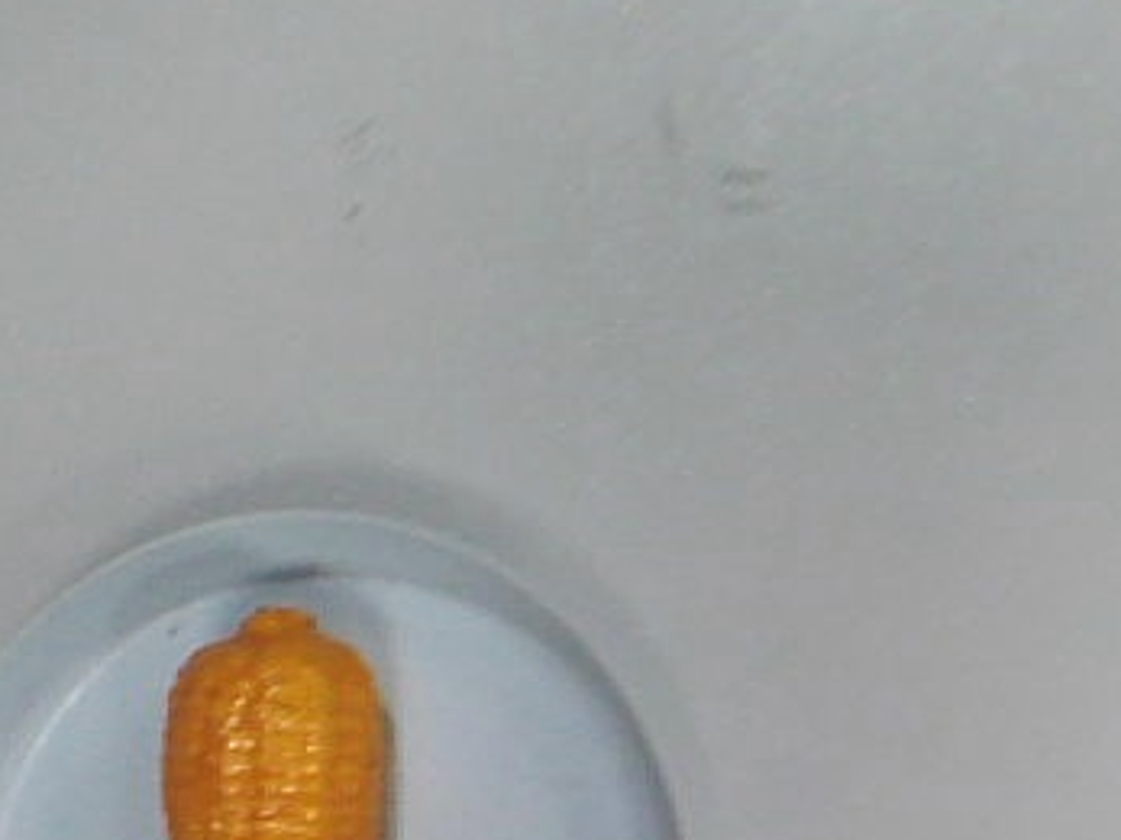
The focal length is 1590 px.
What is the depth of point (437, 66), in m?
0.370
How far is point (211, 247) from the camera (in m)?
0.374
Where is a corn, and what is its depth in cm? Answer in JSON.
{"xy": [276, 741], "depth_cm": 32.1}
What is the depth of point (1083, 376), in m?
0.350
